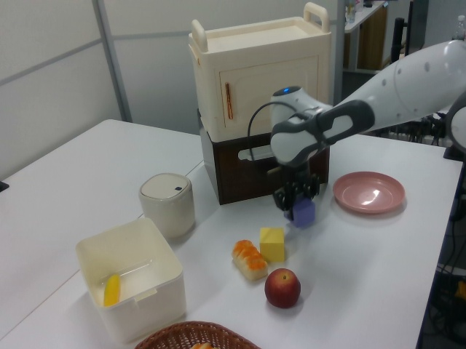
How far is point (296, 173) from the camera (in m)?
1.088
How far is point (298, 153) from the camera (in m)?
0.908
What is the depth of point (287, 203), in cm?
116.6
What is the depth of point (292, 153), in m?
0.913
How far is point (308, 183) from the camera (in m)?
1.150
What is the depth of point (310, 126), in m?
0.862
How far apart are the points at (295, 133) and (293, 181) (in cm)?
23.1
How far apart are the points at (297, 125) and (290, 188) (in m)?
0.268
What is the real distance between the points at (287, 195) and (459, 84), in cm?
55.7
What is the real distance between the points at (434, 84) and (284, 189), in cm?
50.0
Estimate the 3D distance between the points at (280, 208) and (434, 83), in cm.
54.2
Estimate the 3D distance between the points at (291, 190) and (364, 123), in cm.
37.6
